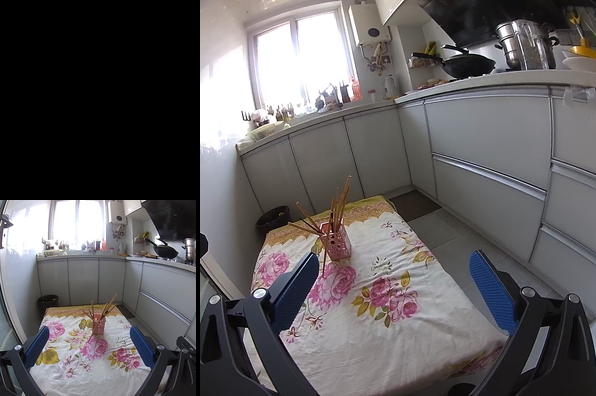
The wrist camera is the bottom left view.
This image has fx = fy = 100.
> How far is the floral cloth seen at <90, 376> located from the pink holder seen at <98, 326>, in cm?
28.1
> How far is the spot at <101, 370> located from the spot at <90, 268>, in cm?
115.4
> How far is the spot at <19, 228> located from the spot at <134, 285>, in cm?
138.9
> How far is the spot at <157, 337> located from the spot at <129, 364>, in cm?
69.2
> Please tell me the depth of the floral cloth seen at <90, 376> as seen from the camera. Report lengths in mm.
309
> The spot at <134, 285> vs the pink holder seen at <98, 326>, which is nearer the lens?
pink holder seen at <98, 326>
